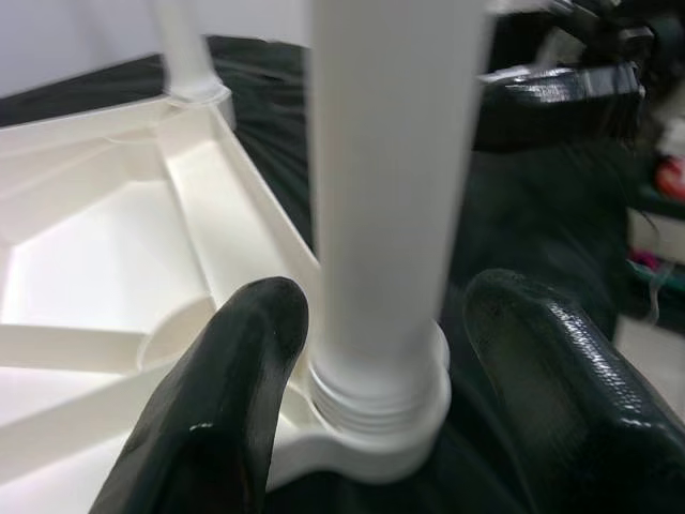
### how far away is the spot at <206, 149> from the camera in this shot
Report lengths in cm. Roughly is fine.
35 cm

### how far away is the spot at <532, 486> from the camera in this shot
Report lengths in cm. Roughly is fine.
7 cm

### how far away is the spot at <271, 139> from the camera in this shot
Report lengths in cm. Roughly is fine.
40 cm

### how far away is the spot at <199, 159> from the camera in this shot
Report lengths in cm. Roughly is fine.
34 cm

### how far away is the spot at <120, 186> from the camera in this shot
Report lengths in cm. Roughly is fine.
32 cm

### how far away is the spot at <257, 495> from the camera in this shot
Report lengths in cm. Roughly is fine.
6 cm

